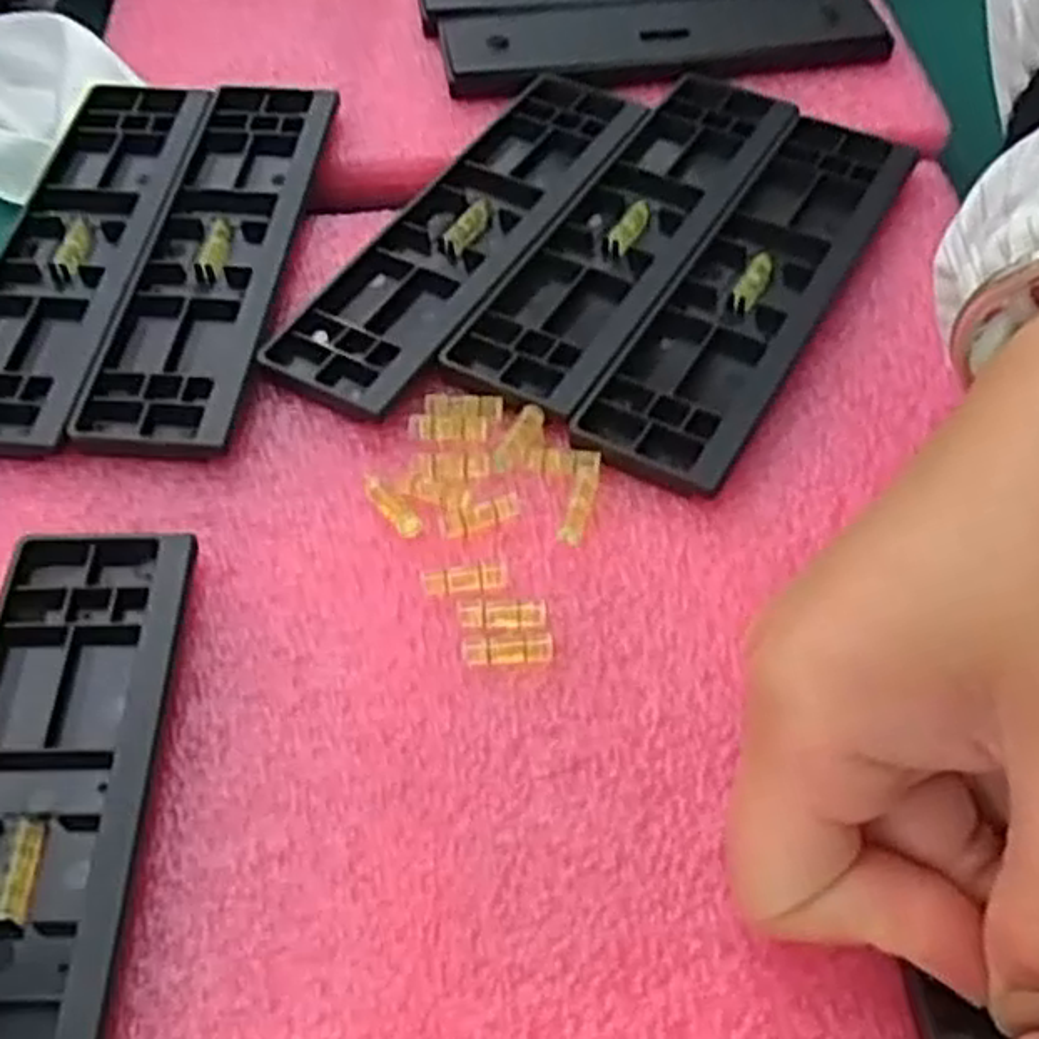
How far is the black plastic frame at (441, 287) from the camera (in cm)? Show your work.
Edges: (307, 396), (613, 95)
Real size ≈ 13.1 cm
Apparent size = √((613 - 307)² + (396 - 95)²) = 429 px
Focal length ≈ 1110 px
Depth = focal length · real size / apparent size = 1110 · 13.1 / 429 = 33.9 cm
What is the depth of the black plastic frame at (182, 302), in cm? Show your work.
Edges: (300, 88), (140, 453)
Real size ≈ 12.0 cm
Apparent size = √((300 - 140)² + (453 - 88)²) = 399 px
Depth = focal length · real size / apparent size = 1110 · 12.0 / 399 = 33.4 cm
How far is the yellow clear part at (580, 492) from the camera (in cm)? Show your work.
Edges: (588, 450), (574, 545)
Real size ≈ 2.4 cm
Apparent size = √((588 - 574)² + (545 - 450)²) = 96 px
Depth = focal length · real size / apparent size = 1110 · 2.4 / 96 = 27.8 cm
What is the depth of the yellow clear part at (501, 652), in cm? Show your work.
Edges: (462, 654), (553, 647)
Real size ≈ 2.1 cm
Apparent size = √((553 - 462)² + (654 - 647)²) = 91 px
Depth = focal length · real size / apparent size = 1110 · 2.1 / 91 = 25.6 cm
